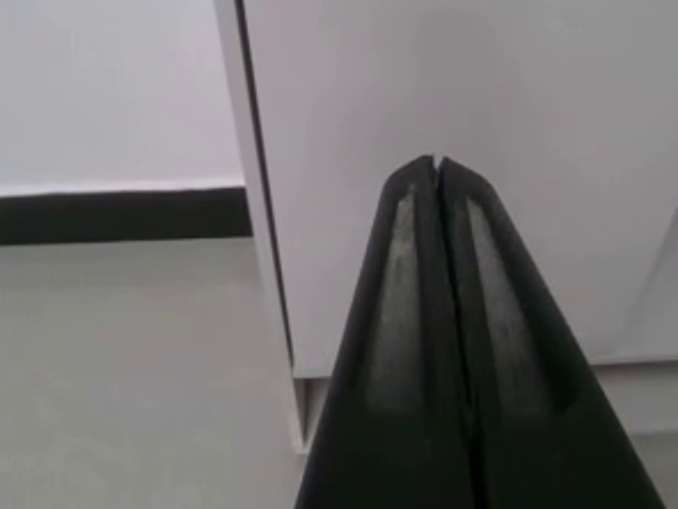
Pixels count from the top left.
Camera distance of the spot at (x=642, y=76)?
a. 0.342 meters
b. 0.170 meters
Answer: a. 0.342 meters
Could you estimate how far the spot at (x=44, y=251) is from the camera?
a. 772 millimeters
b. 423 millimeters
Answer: a. 772 millimeters
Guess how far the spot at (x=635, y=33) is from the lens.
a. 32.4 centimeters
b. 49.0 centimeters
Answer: a. 32.4 centimeters
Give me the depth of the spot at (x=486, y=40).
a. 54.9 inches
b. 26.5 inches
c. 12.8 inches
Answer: c. 12.8 inches
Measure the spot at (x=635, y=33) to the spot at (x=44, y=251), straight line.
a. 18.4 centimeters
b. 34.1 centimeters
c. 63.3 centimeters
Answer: c. 63.3 centimeters
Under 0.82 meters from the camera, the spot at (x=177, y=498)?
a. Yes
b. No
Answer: a. Yes
